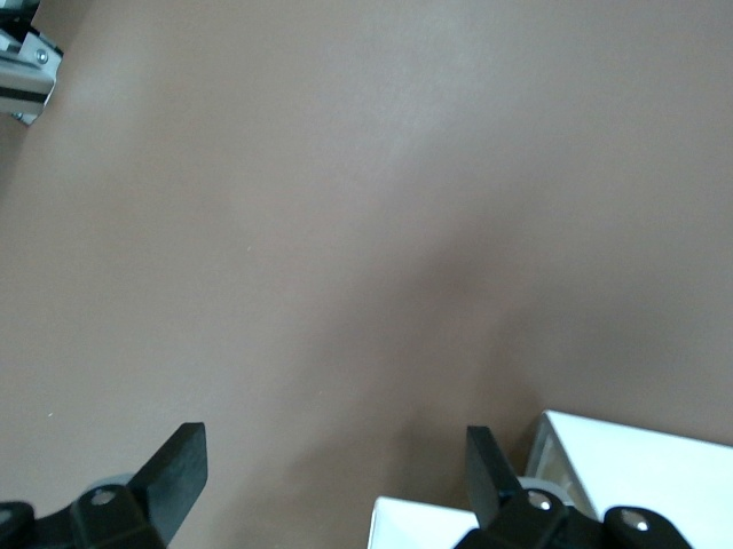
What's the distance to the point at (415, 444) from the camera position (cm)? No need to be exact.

47

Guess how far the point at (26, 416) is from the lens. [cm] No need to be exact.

52

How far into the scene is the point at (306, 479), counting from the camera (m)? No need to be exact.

0.50

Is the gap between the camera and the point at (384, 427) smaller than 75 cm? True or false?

true

